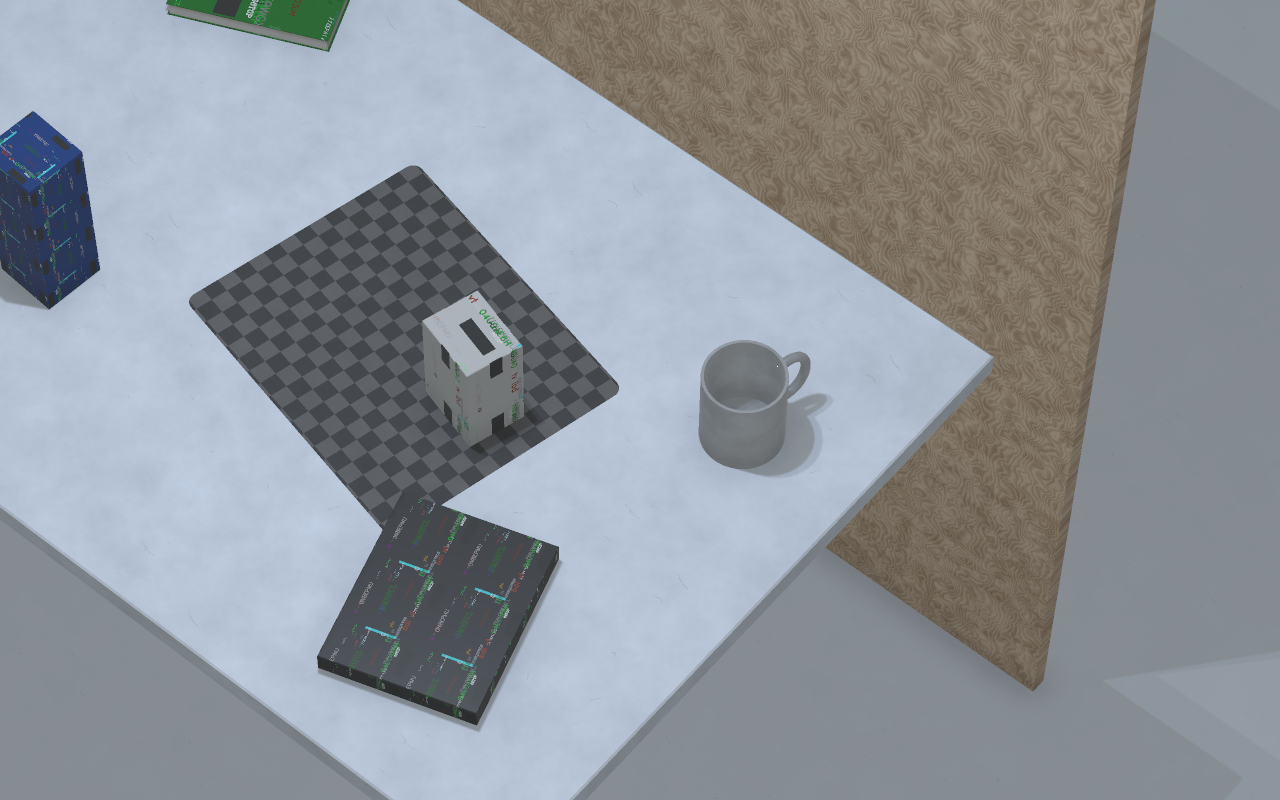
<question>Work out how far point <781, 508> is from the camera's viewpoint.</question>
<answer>4.38m</answer>
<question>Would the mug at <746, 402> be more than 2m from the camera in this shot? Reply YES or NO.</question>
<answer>YES</answer>
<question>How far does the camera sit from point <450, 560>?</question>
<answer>4.31m</answer>
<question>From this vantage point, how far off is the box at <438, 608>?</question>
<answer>4.28m</answer>
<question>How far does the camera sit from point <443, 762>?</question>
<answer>4.22m</answer>
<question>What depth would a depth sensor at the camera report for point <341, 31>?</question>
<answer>4.69m</answer>
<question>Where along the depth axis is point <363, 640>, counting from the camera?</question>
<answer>4.26m</answer>
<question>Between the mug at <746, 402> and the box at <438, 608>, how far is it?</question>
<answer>0.38m</answer>
